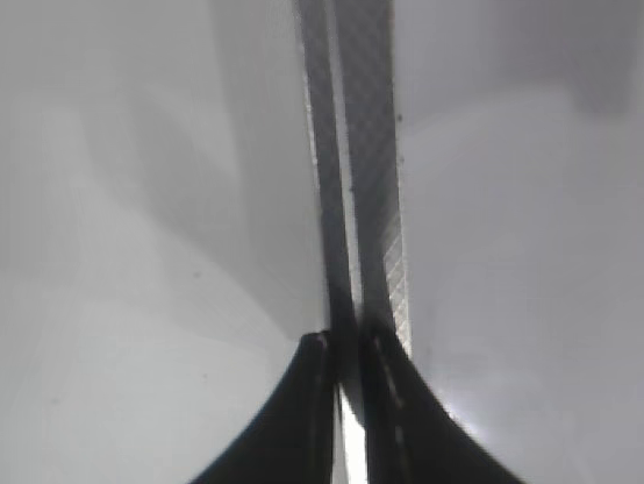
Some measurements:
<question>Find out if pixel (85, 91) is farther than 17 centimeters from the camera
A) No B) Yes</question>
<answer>A) No</answer>
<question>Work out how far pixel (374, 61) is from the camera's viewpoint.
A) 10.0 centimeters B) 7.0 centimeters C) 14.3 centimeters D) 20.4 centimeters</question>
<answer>A) 10.0 centimeters</answer>
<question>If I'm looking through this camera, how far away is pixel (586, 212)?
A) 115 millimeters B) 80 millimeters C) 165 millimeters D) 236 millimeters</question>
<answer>A) 115 millimeters</answer>
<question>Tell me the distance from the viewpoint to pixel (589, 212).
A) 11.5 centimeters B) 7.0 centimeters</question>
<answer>A) 11.5 centimeters</answer>
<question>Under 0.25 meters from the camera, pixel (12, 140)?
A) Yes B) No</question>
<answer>A) Yes</answer>
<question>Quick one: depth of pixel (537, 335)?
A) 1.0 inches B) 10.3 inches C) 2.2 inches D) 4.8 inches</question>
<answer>D) 4.8 inches</answer>
